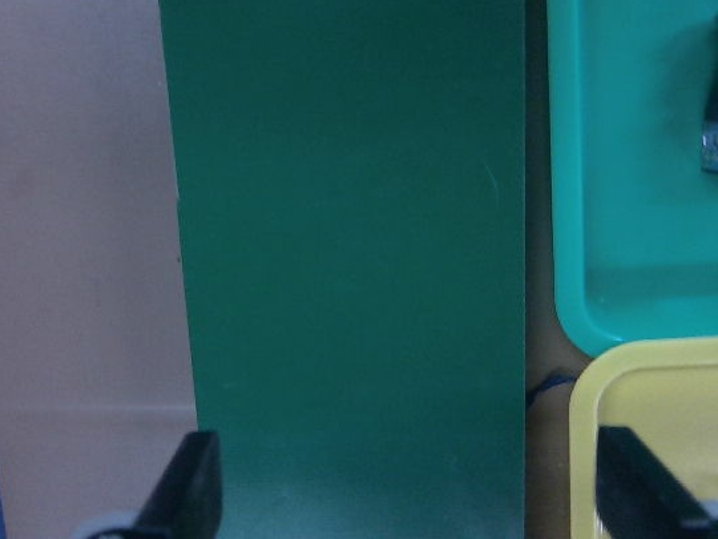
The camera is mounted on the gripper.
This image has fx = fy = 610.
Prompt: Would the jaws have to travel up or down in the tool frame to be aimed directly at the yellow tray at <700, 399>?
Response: down

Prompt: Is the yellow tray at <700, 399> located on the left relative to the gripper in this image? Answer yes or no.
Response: No

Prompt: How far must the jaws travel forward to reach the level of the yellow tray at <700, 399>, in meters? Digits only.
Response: 0.174

